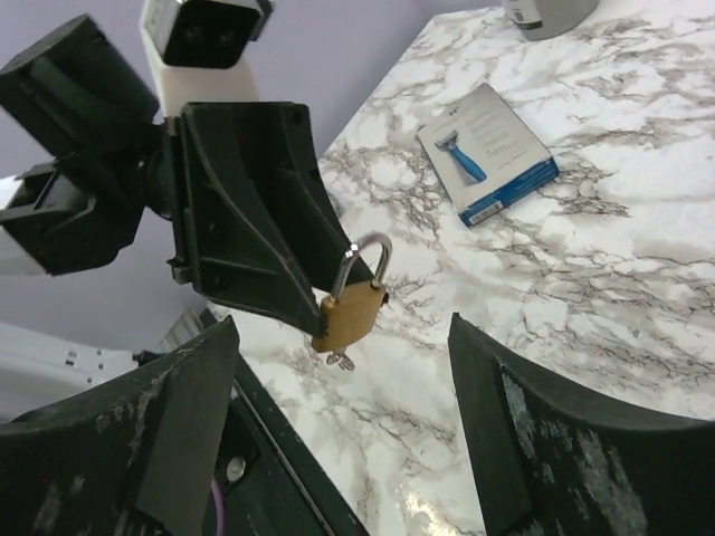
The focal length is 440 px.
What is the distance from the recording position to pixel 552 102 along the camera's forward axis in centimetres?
53.9

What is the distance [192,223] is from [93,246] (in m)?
0.131

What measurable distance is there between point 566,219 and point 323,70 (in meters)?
0.556

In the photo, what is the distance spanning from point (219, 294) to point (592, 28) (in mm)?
599

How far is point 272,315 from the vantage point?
22.0 centimetres

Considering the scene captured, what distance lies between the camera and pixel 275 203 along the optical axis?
0.235 metres

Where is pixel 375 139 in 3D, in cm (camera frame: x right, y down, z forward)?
(2.6, -22.1, 73.9)

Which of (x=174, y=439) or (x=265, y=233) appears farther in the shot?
(x=265, y=233)

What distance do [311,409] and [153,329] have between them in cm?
43.6

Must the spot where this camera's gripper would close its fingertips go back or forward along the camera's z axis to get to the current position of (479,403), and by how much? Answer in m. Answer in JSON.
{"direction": "back", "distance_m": 0.039}

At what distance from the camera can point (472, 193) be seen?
490 millimetres

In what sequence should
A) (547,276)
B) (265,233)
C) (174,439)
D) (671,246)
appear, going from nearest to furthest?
(174,439) → (265,233) → (671,246) → (547,276)

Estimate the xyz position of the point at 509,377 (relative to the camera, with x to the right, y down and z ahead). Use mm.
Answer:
(31, 23, 92)

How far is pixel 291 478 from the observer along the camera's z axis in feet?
1.575

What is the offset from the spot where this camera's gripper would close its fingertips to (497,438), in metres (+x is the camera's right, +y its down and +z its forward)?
(0.036, 0.017, -0.053)

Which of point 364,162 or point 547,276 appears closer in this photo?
point 547,276

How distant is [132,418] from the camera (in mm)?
80

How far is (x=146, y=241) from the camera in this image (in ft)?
2.422

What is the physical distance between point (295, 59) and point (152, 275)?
0.455m

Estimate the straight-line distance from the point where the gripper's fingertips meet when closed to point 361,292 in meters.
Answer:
0.065

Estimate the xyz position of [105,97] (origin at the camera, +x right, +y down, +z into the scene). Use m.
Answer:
(-0.144, -0.098, 0.246)

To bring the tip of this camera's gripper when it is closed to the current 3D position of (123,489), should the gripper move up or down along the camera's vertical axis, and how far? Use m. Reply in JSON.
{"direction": "down", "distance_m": 0.019}

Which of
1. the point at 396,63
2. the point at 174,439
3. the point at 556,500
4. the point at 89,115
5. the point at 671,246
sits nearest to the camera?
the point at 556,500

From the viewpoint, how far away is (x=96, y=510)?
0.070 meters

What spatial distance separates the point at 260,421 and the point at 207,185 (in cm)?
41.1

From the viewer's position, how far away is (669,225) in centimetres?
37.7

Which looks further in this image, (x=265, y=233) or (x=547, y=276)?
(x=547, y=276)
